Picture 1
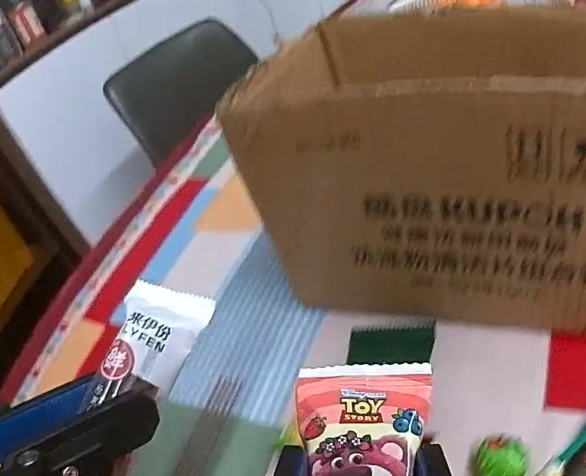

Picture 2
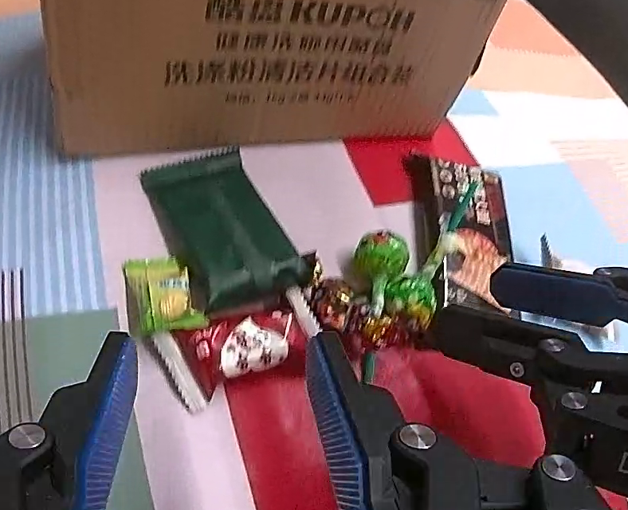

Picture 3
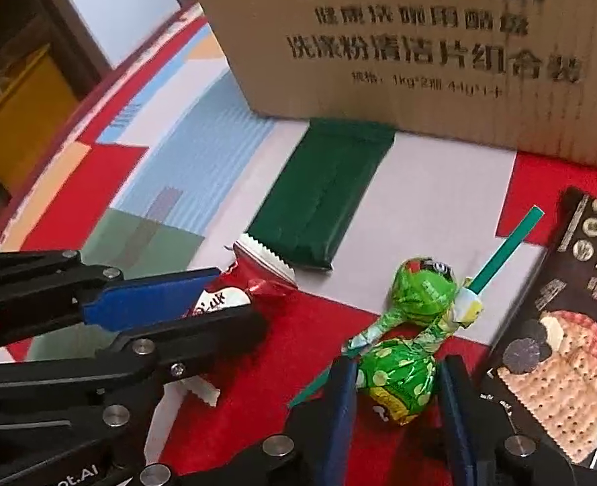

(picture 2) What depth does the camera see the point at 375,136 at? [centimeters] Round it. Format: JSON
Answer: {"result_cm": 29}
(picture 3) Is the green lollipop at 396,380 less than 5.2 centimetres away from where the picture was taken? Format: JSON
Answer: {"result": false}
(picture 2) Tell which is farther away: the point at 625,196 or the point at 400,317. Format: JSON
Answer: {"result": "point at 625,196"}
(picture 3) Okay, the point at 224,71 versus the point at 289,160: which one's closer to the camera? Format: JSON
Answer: {"result": "point at 289,160"}
